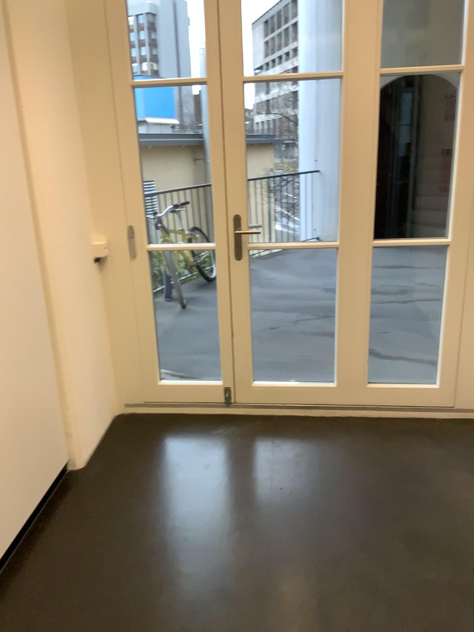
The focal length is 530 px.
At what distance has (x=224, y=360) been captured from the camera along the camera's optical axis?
9.39ft

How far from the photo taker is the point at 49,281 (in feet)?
7.27

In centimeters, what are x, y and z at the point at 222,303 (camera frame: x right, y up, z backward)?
(-7, 3, -276)

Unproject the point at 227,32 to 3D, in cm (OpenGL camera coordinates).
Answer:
(-4, 125, -239)

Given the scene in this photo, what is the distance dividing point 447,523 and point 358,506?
0.34 m

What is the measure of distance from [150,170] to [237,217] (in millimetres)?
1928

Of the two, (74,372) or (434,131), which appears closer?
(74,372)

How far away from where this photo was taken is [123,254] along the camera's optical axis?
108 inches

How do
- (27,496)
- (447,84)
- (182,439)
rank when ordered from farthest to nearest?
(447,84)
(182,439)
(27,496)

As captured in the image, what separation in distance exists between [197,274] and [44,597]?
10.5 ft

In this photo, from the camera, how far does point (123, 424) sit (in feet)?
9.49

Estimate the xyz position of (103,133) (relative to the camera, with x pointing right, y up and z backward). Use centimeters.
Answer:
(-64, 85, -256)

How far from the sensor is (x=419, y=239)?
2.73 m

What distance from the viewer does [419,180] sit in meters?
4.09

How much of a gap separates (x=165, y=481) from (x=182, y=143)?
2.97 m

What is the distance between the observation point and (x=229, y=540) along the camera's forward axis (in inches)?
78.3

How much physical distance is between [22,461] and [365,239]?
1834 mm

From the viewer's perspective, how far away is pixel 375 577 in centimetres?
180

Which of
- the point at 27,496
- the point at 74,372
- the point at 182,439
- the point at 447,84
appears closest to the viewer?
the point at 27,496

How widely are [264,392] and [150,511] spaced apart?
954mm

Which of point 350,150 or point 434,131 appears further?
point 434,131

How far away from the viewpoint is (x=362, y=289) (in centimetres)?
272

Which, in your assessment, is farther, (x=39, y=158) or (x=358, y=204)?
(x=358, y=204)
